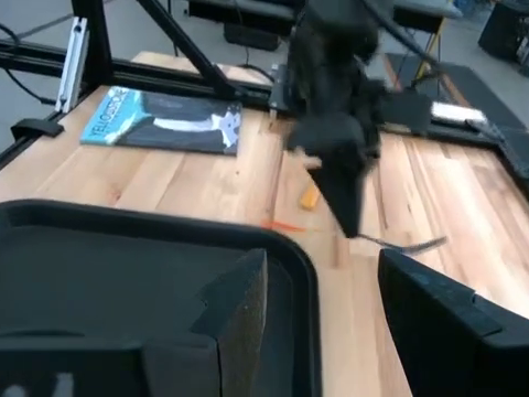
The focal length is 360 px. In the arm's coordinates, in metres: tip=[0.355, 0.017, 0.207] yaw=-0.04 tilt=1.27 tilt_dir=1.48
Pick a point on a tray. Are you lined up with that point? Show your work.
Tray: pixel (79, 281)
Going straight down, the gripper lands: below the picture
Gap right in the picture ≈ -0.176 m
Gap up in the picture ≈ 0.136 m
Picture right, in the arm's axes = (cos(yaw), sin(yaw)) = (cos(-0.04), sin(-0.04)) = (0.999, -0.040)
Picture up, in the arm's axes = (-sin(yaw), cos(yaw)) = (0.040, 0.999)
Move = gap right × picture right + gap up × picture up = -0.176 × (0.999, -0.040) + 0.136 × (0.040, 0.999) = (-0.170, 0.143) m
New position = tip + move = (0.355, 0.017) + (-0.170, 0.143) = (0.185, 0.160) m
Distance to move = √((-0.170)² + 0.143²) = 0.222 m
Lined up (within 0.02 m)? 0.222 ≥ 0.02, so no
